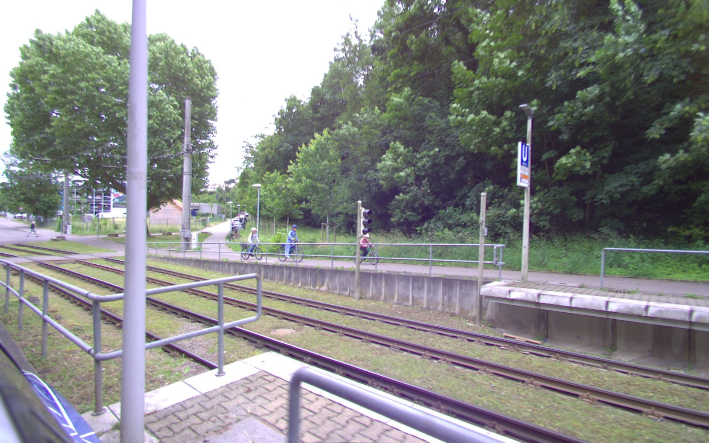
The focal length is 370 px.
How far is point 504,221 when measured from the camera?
14.2m

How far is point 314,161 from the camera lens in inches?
838

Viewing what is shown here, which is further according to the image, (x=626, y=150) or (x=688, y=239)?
(x=626, y=150)

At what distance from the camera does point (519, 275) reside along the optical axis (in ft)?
35.2

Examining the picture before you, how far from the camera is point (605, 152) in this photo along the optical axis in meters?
11.7

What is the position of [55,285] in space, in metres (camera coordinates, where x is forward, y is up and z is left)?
(15.18, -2.63, 12.09)

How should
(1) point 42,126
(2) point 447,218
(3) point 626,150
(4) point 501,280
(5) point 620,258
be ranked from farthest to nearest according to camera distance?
(1) point 42,126 > (2) point 447,218 > (3) point 626,150 > (5) point 620,258 > (4) point 501,280

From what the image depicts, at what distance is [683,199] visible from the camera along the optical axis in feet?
41.6

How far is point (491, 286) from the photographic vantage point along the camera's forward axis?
30.7 feet

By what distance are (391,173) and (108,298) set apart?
11714 mm

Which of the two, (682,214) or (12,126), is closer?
(682,214)

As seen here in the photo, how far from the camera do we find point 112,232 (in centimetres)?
4878

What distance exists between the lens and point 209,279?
55.3 ft

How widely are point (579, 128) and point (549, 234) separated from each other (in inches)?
183

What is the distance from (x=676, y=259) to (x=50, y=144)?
4319 cm

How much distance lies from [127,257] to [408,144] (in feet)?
66.3

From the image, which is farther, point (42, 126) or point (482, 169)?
point (42, 126)

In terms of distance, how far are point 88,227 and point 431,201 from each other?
4740cm

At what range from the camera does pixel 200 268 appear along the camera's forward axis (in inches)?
774

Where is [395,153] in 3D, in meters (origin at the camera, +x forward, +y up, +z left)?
(16.48, 2.92, -2.10)

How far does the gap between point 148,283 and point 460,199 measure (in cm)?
1426

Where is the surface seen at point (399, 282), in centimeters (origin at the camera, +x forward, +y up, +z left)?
(1117, -184, -154)

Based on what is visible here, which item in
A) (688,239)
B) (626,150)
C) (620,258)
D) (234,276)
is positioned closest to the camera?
(620,258)
